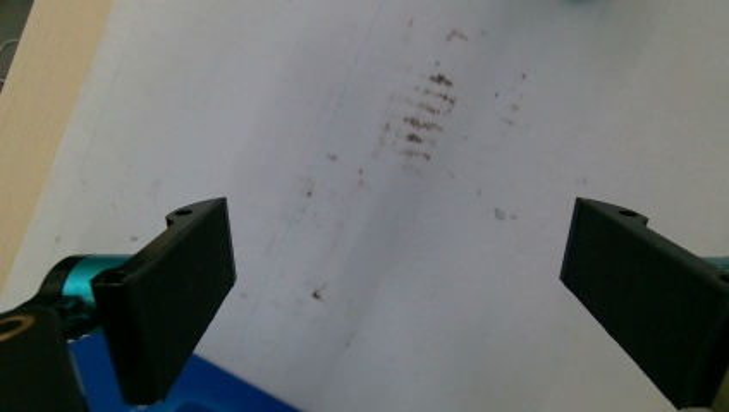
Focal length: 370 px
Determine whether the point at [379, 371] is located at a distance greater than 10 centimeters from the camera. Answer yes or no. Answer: yes
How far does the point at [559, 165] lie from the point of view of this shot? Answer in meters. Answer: Close to 0.257 meters.
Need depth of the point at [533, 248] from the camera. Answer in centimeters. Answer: Estimated at 26.0 centimeters.
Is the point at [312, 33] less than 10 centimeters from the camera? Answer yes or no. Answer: no
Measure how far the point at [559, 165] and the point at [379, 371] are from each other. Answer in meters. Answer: 0.196 meters
